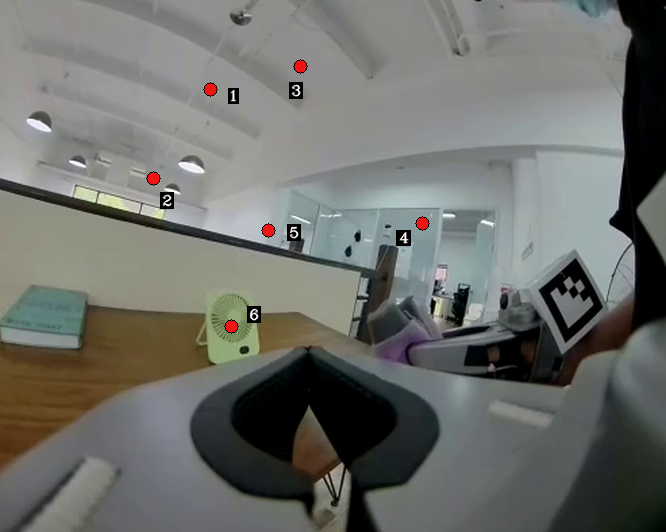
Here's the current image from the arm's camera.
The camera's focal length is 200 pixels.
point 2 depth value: 4.24 m
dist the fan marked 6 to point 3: 3.67 m
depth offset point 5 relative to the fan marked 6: 3.31 m
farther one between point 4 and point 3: Point 4
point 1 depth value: 2.53 m
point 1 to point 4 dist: 4.76 m
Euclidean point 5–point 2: 4.31 m
